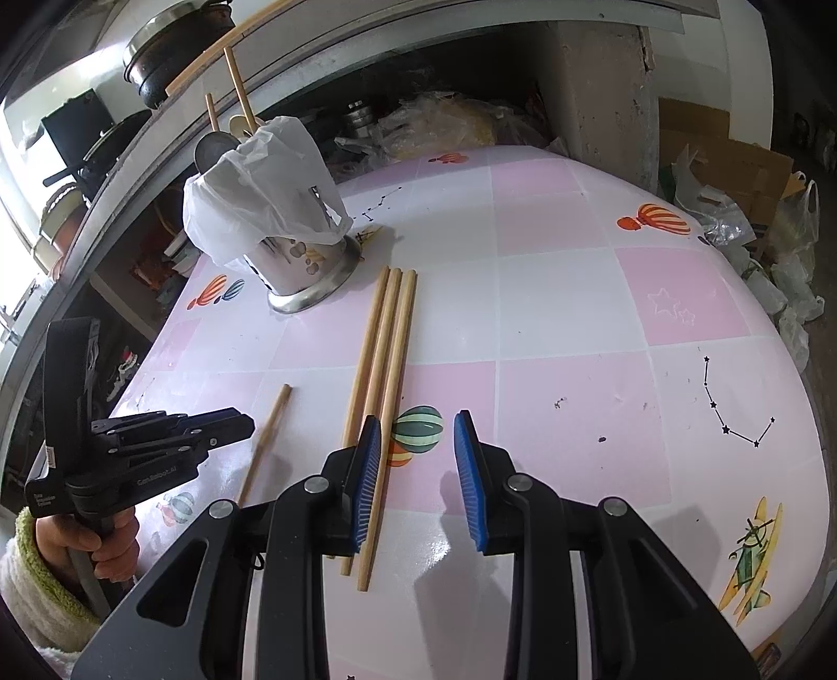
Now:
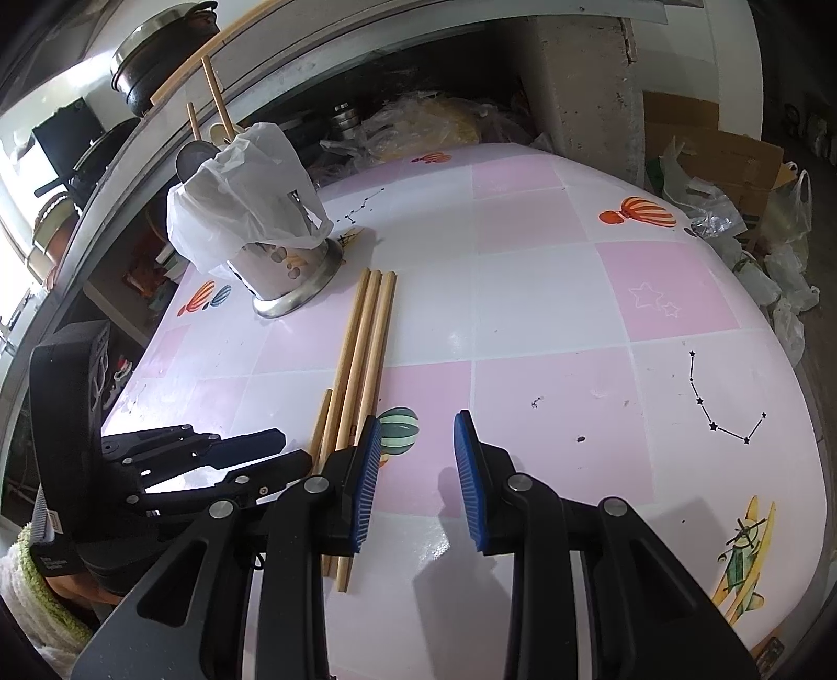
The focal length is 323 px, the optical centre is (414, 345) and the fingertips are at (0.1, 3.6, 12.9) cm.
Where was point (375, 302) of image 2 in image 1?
[396, 300]
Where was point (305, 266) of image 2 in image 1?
[323, 262]
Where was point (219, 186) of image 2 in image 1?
[241, 178]
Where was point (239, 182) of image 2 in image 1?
[261, 174]
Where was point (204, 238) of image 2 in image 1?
[223, 230]
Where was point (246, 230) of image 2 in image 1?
[267, 223]
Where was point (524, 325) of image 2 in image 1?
[546, 327]
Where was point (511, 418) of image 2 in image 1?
[535, 418]
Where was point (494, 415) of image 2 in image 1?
[518, 415]
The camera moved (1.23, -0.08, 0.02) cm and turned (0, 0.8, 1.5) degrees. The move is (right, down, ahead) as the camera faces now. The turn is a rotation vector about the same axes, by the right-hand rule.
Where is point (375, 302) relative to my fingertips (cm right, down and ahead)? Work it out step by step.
Match in image 1: (396, 300)
Lens distortion: small
Corrected for the turn = (396, 300) rotated by (0, -0.8, -1.5) degrees = (390, 301)
Parallax in x = 390 - 375 = 15 px
Pixels from centre = 390 - 414 = -24 px
Depth = (focal length * move right - pixels from centre * move ahead) / parallax = (323 * 1.23 - (-24) * 0.02) / 15 = (397.29 - (-0.48)) / 15 = 397.77 / 15 = 26.5 cm
Right of the camera = (x - centre x) * depth / focal length = (375 - 414) * 26.5 / 323 = -3.2 cm
Down from the camera = (y - centre y) * depth / focal length = (302 - 345) * 26.5 / 323 = -3.5 cm
Offset = (right, down, depth) - fingertips = (-3.2, -3.5, 26.5) - (0.1, 3.6, 12.9) = (-3.3, -7.1, 13.6) cm
Would the fingertips close on that exact spot? no
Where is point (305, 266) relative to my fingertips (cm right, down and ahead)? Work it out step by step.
Match in image 1: (323, 262)
Lens distortion: too large to triangulate
Depth by eye: about 29.0 cm
Right of the camera: about -10.5 cm
Down from the camera: about -7.6 cm
Offset = (right, down, depth) - fingertips = (-10.5, -7.6, 29.0) - (0.1, 3.6, 12.9) = (-10.6, -11.2, 16.1) cm
Would the fingertips close on that exact spot? no
